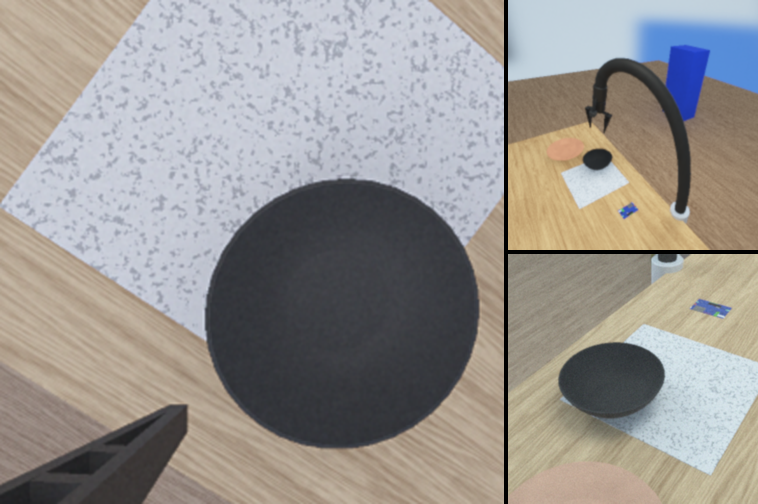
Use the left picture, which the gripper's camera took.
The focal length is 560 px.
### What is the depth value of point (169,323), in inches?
16.5 in or so.

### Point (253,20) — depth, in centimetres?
The camera is 38.7 cm from point (253,20).

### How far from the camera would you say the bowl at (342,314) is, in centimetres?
Looks like 40.7 cm.

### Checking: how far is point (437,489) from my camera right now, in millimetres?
I'd say 429 mm.

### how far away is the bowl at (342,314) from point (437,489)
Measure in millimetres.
About 168 mm.

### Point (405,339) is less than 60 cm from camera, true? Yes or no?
yes

